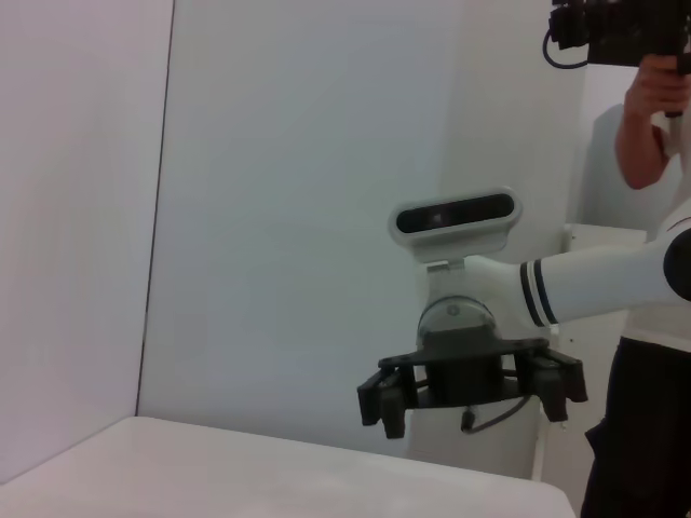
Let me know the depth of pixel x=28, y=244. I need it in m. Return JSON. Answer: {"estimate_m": 0.675}
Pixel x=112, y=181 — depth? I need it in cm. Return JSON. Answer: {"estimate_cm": 83.5}
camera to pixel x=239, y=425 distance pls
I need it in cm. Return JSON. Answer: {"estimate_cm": 94.6}
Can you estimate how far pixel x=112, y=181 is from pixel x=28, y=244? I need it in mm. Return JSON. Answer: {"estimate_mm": 184}
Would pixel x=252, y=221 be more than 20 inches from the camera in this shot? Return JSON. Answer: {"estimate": true}
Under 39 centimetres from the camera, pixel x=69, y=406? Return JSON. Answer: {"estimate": false}
